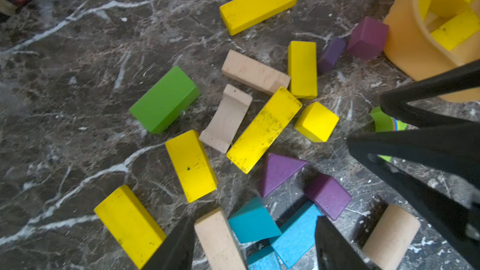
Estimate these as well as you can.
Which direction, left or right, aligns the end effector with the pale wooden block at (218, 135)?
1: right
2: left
2
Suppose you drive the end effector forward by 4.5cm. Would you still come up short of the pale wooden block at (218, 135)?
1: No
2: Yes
2
